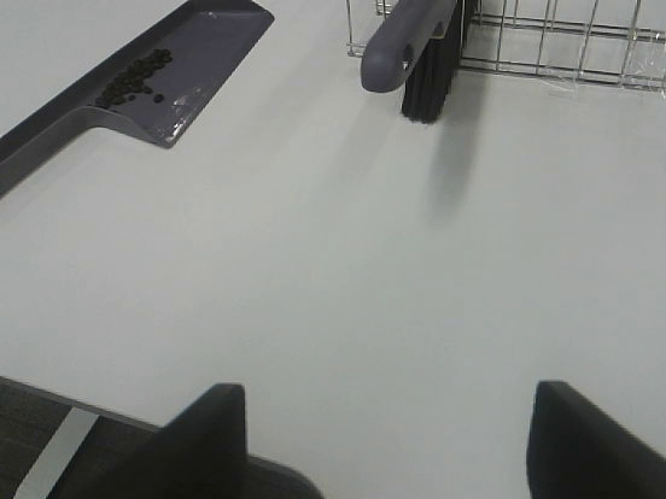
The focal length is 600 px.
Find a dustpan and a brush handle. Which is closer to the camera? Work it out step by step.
Dustpan: pixel (149, 91), depth ≈ 58.1 cm
Brush handle: pixel (395, 47), depth ≈ 36.6 cm
Compare the depths: 36.6 < 58.1
Answer: brush handle
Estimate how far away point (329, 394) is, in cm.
37.4
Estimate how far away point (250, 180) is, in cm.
49.9
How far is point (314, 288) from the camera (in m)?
0.426
